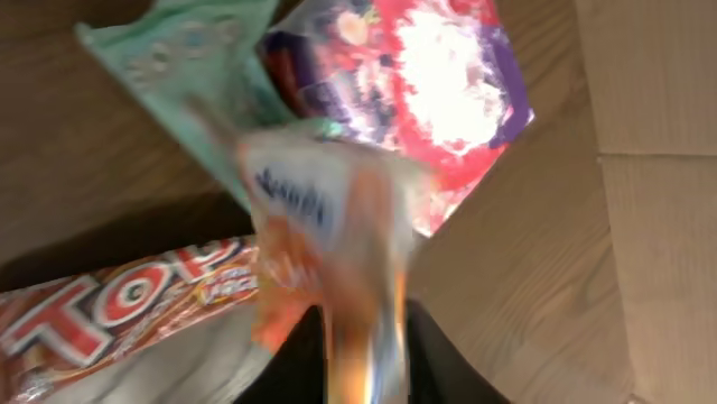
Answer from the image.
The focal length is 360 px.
1. distance camera the surface at (x=655, y=258)
Measure in m. Just the number.
0.398
2. Find the distance between the red bar @ (x=101, y=314) and the camera. Measure in m. Just the number.
0.140
3. The surface at (x=655, y=258) and the red bar @ (x=101, y=314): distance? Measure in m. Just the number.
0.503
4. What is the depth value of the surface at (x=579, y=331)? Measure in m. Just the number.
0.414
5. Camera-to-surface at (x=456, y=236) range? Measure in m. Just the number.
0.286
